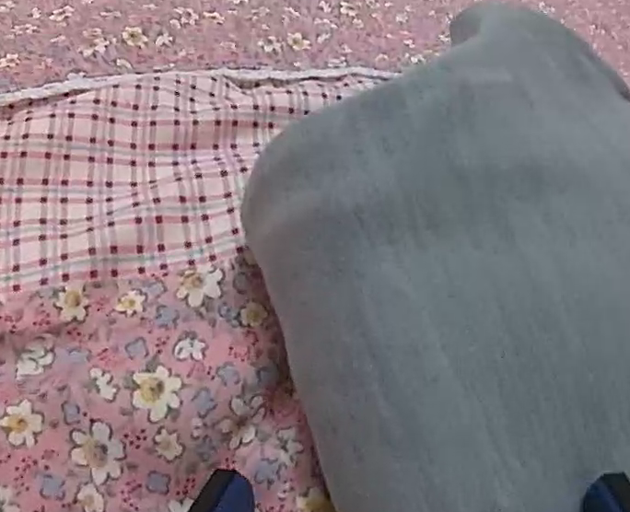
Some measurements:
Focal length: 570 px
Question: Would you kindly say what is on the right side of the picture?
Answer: It is a plain grey piece of folded cloth.

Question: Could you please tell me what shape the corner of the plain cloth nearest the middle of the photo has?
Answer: Rounded

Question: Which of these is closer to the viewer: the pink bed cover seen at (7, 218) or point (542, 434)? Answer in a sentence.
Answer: I'd say point (542, 434).

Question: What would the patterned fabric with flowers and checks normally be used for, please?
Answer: Covering a bed

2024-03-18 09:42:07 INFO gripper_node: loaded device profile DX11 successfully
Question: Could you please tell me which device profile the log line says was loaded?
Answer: DX11

